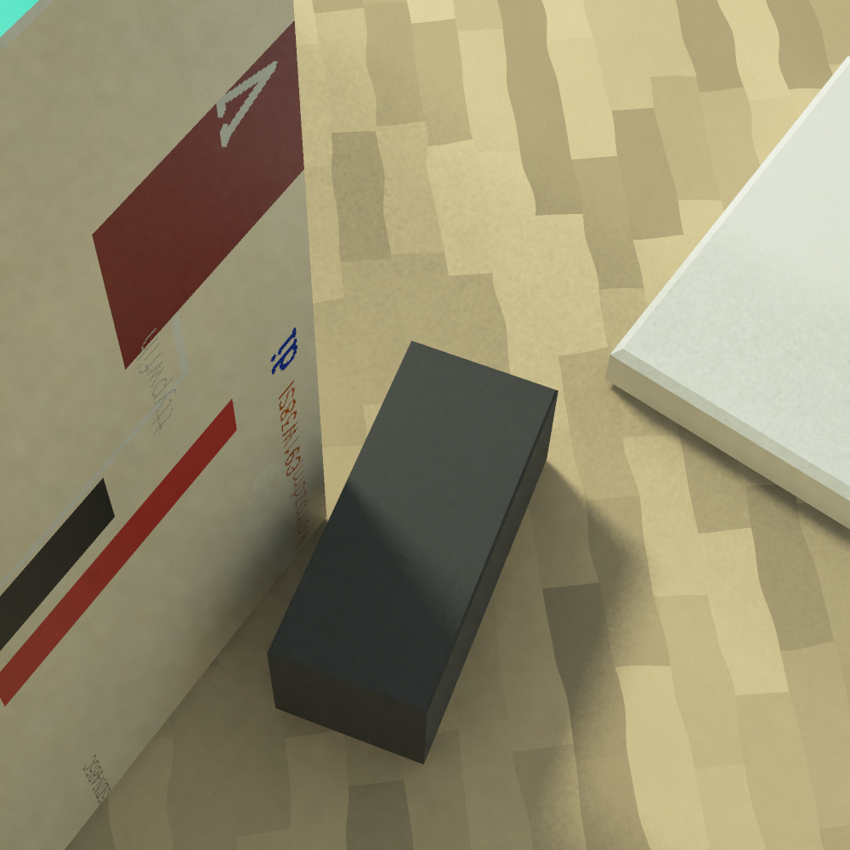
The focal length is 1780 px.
the block @ column 412, row 552 depth ... 36.6cm.
nearer to lens (point column 572, row 843 / point column 6, row 35) ... Point column 6, row 35.
point-to-point distance the block @ column 412, row 552–point column 286, row 455 ... 3.3cm.
point column 223, row 483 depth from viewpoint ... 33.6cm.
distance between point column 312, row 218 and point column 572, row 843 ... 16.9cm.
line length point column 745, row 246 to point column 303, row 510 ... 12.6cm.
estimated depth of point column 286, row 455 ... 35.9cm.
which nearer point column 303, row 510 vs point column 312, row 218 ... Point column 303, row 510.
